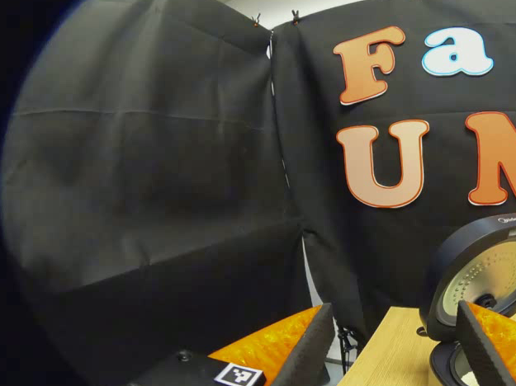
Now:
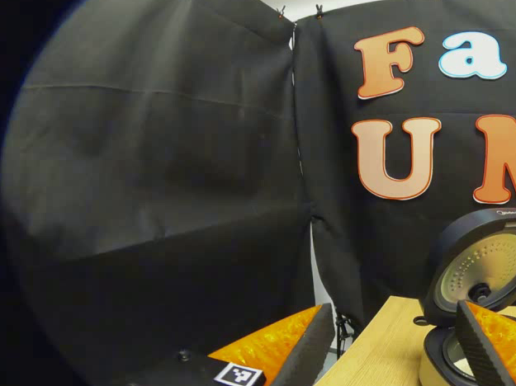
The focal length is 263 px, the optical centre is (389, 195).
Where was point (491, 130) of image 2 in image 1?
[482, 128]
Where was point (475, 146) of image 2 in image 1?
[467, 146]
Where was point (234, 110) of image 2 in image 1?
[212, 124]
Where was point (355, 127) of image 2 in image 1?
[340, 135]
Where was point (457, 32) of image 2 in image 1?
[439, 29]
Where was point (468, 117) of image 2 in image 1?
[457, 116]
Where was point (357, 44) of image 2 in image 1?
[336, 48]
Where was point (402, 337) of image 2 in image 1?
[406, 350]
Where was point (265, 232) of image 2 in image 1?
[255, 250]
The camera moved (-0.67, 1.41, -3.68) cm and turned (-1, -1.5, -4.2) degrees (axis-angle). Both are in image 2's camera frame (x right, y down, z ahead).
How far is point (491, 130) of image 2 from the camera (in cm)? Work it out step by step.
In image 1: (482, 128)
Lens distortion: too large to triangulate
Estimated depth: about 73.3 cm
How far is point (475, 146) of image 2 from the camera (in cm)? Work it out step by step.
In image 1: (467, 146)
Lens distortion: too large to triangulate
Estimated depth: about 75.6 cm
